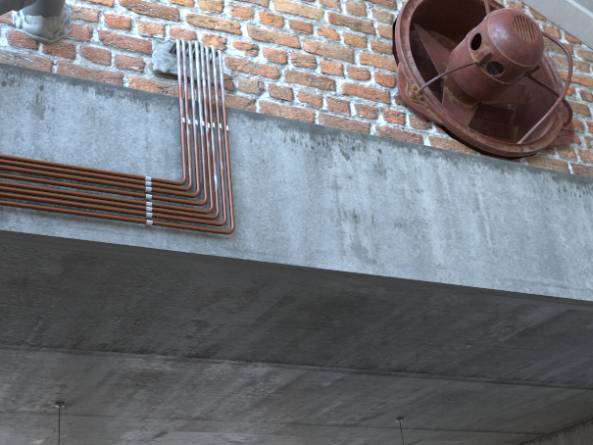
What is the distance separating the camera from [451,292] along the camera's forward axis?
3663mm

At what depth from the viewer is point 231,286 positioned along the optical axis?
3381 mm

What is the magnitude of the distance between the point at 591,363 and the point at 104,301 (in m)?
2.78

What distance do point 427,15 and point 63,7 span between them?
208cm

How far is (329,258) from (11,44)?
1.46 meters

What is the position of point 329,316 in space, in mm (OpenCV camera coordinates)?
(143, 405, 3777)

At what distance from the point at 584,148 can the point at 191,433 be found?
4.28m

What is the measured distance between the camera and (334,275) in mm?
3385

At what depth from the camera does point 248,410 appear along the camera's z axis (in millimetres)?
6861

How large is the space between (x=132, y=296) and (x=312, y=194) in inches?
32.0

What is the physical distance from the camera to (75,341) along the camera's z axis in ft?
12.3

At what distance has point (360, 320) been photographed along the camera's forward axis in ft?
12.7

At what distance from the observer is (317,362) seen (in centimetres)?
435

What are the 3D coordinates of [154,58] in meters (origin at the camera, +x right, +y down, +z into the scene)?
(-0.57, -0.66, 3.49)

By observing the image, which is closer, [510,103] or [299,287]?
[299,287]

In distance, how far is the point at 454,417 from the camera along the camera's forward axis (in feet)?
25.2

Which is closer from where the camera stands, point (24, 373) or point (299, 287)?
point (299, 287)

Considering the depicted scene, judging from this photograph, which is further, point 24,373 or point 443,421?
point 443,421

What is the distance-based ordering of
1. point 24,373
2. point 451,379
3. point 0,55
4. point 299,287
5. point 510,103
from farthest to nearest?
point 451,379, point 24,373, point 510,103, point 299,287, point 0,55

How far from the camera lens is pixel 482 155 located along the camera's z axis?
4186 millimetres

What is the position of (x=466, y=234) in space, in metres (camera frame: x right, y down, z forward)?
(0.72, 0.05, 3.74)

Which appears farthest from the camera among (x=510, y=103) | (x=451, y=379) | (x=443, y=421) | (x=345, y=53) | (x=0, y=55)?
(x=443, y=421)

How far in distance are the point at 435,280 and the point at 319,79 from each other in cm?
105
